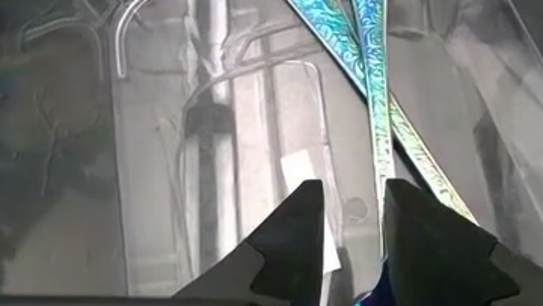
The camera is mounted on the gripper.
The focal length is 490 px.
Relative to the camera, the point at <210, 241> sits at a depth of 166mm.
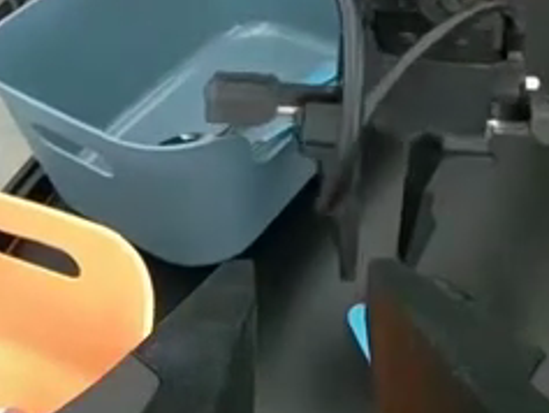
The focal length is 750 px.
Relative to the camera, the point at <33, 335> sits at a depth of 403mm.
